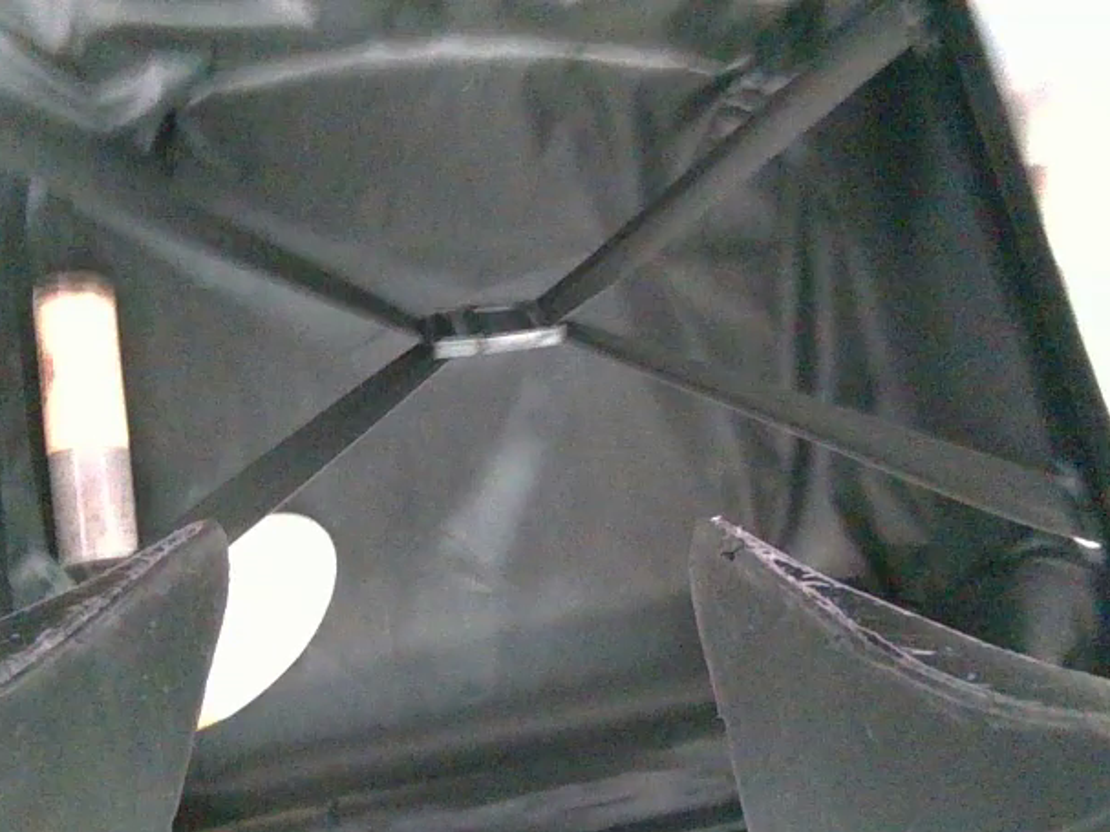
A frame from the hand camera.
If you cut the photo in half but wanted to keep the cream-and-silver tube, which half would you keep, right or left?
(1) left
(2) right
1
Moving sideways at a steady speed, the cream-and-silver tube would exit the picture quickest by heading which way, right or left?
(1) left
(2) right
1
